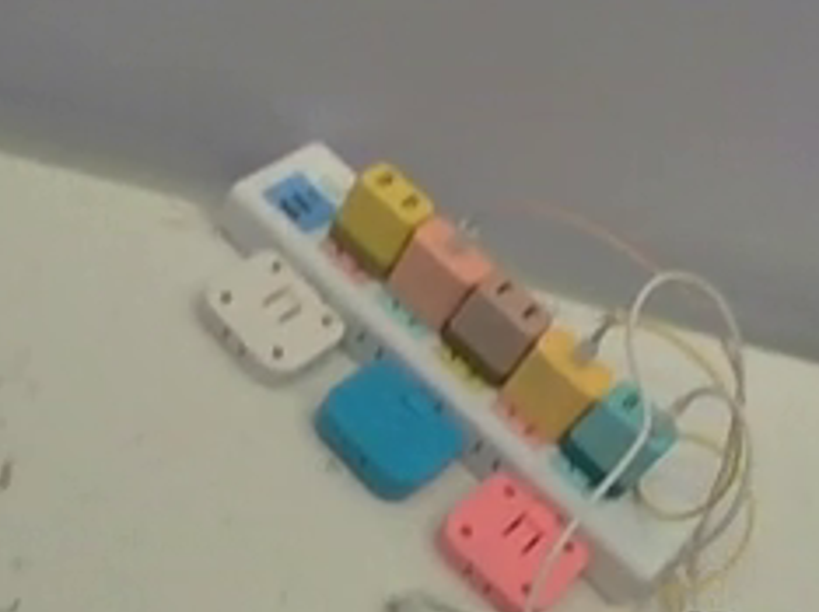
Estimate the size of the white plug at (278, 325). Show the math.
Real span ~ 6.7 cm
Edges: (225, 272), (314, 361)
Span in the image = sqrt((314 - 225)**2 + (361 - 272)**2) = 126 px
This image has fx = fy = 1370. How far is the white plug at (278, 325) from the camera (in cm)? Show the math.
Distance from the camera = focal length * real span / span in the image = 1370 * 6.7 / 126 = 72.8 cm
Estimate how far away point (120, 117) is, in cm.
74.9
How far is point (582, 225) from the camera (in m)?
0.83
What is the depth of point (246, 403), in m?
0.68
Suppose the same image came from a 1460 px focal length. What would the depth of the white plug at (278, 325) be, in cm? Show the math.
Distance from the camera = focal length * real span / span in the image = 1460 * 6.7 / 126 = 77.6 cm
